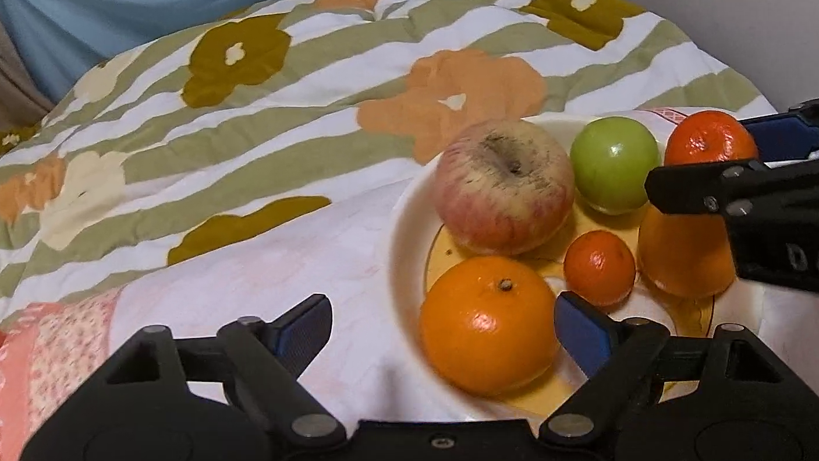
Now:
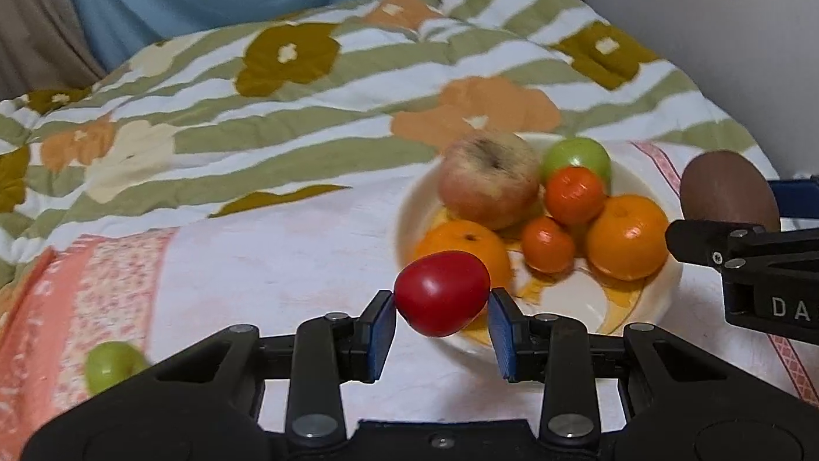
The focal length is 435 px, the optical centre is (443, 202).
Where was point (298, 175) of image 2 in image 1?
[261, 190]
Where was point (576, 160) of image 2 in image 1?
[615, 148]
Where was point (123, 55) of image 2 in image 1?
[68, 82]
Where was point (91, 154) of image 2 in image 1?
[42, 197]
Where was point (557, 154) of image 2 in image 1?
[589, 142]
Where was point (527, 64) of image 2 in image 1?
[499, 32]
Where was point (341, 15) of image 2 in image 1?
[288, 5]
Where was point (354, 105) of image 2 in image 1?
[313, 100]
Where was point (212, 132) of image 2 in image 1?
[163, 153]
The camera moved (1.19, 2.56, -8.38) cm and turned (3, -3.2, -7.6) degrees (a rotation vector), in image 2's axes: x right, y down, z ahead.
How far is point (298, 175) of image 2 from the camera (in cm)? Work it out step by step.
In image 1: (261, 190)
Lens distortion: too large to triangulate
Estimated depth ≈ 66.2 cm
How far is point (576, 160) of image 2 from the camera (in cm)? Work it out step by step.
In image 1: (615, 148)
Lens distortion: too large to triangulate
Estimated depth ≈ 30.0 cm
